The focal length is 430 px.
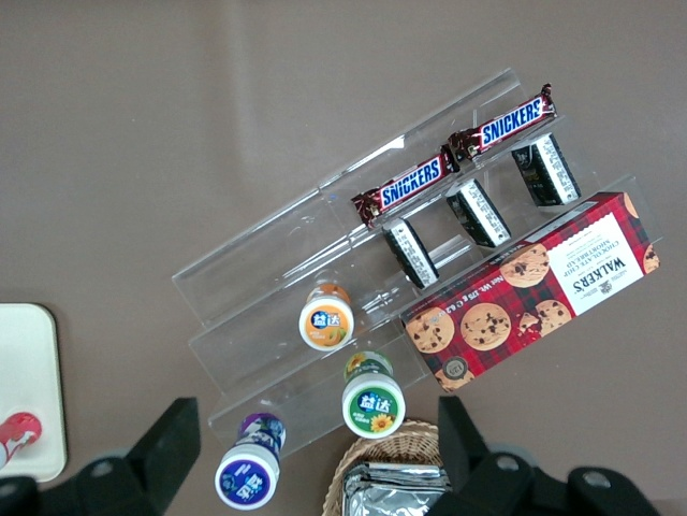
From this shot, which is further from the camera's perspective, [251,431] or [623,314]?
[623,314]

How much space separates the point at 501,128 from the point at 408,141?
0.142 m

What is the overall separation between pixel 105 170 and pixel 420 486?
1.872 feet

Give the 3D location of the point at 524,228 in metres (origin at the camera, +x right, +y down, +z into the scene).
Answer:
(0.225, -0.034, 0.552)

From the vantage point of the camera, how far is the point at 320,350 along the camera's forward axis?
1.434ft

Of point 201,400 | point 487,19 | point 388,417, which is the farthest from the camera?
point 201,400

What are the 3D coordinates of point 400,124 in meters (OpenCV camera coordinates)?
(0.066, -0.170, 0.554)

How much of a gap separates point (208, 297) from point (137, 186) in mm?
170

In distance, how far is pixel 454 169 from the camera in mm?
466

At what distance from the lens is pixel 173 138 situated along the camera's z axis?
1.809 feet

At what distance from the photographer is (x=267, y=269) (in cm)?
57.3

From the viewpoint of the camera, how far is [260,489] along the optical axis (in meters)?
0.385

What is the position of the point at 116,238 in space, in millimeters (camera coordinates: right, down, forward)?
(-308, -22, 565)

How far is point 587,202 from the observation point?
16.55 inches

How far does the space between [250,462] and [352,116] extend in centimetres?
41.3

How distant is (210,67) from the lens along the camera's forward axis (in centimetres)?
54.3

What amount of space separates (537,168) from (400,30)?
0.847 feet

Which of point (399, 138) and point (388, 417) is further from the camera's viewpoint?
point (399, 138)

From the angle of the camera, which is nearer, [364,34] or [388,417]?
[388,417]

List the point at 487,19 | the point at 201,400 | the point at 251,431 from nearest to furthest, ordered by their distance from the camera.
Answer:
the point at 251,431 → the point at 487,19 → the point at 201,400

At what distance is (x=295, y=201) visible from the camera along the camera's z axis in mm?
563

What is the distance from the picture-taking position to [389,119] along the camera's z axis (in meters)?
0.554

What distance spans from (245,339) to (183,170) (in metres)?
0.238
